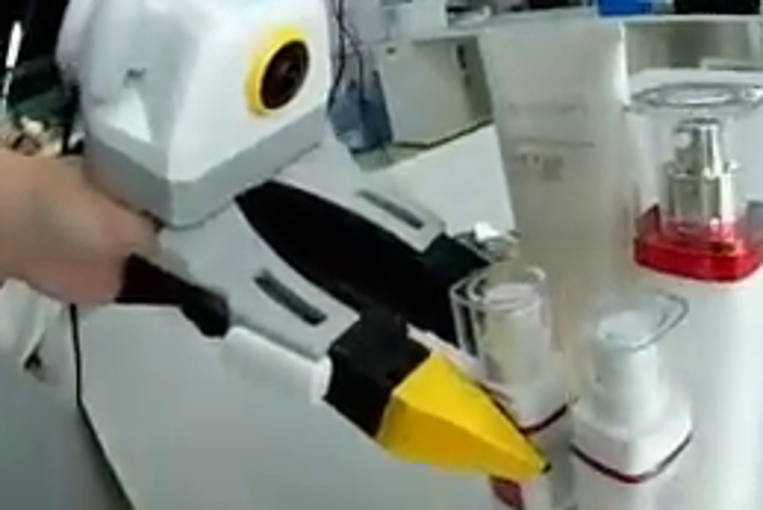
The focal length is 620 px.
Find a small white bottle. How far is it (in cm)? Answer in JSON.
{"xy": [631, 440], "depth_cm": 15.3}
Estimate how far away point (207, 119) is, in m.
0.156
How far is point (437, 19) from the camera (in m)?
3.583
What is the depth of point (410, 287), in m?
0.215
